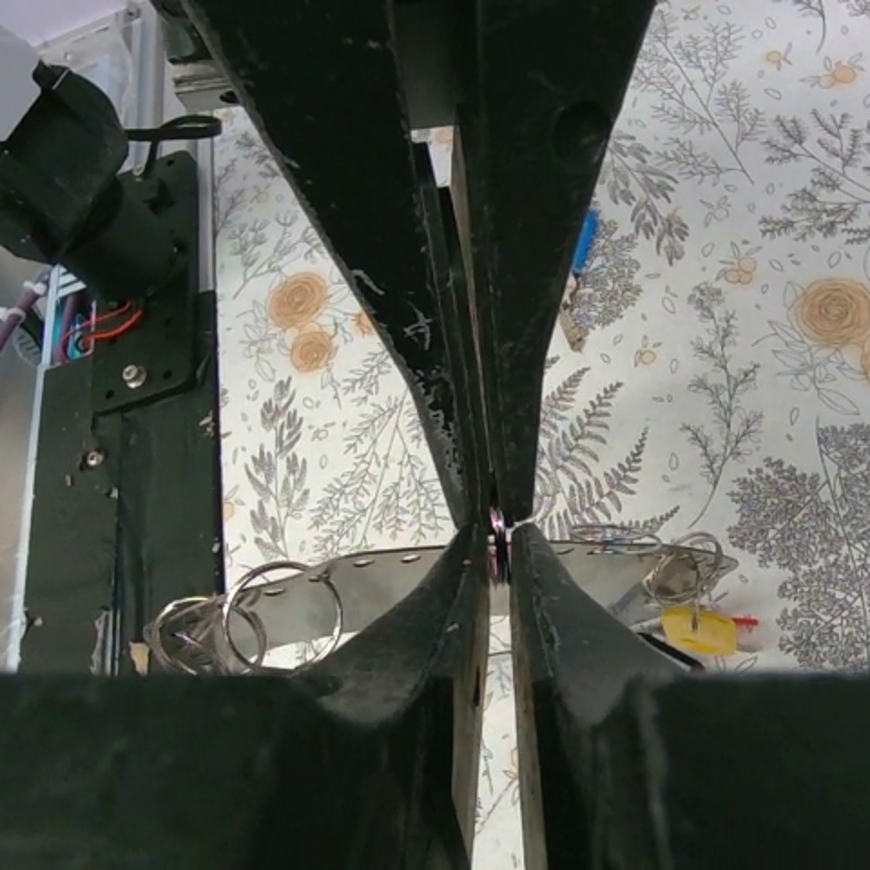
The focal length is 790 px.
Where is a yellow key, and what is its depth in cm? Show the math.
Position in the image: (711, 638)
Opposite edges: (664, 631), (734, 631)
Apparent size = 734 - 664 = 70 px
True size ≈ 2.9 cm
Distance = focal length × true size / apparent size = 790 × 2.9 / 70 = 32.7 cm
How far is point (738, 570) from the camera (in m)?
0.34
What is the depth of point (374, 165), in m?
0.10
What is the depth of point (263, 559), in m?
0.41
